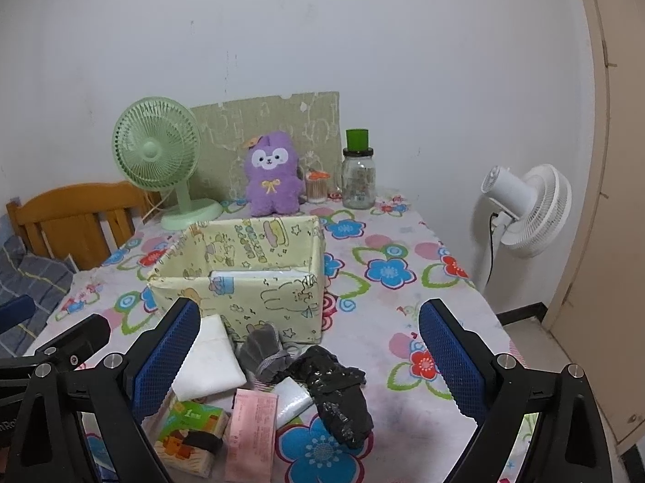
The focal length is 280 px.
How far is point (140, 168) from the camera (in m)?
0.528
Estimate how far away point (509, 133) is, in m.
0.704
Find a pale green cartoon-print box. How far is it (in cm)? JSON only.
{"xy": [284, 249], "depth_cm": 41.0}
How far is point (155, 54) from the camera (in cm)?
61.1
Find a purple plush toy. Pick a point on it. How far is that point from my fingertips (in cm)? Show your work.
Where the fingertips would meet: pixel (311, 300), depth ~ 12.9 cm
Purple plush toy: pixel (271, 162), depth ~ 66.0 cm
Ahead = object depth - fingertip depth = 66.0 - 12.9 = 53.1 cm
Right of the fingertips ~ -9.0 cm
Down from the fingertips ~ -18.1 cm
Total distance = sqrt(ahead**2 + right**2 + down**2) = sqrt(53.1**2 + (-9.0)**2 + (-18.1)**2) = 56.8 cm
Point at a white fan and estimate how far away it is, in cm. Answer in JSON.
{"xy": [533, 203], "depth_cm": 58.0}
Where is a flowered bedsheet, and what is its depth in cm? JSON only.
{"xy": [385, 263], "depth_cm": 44.3}
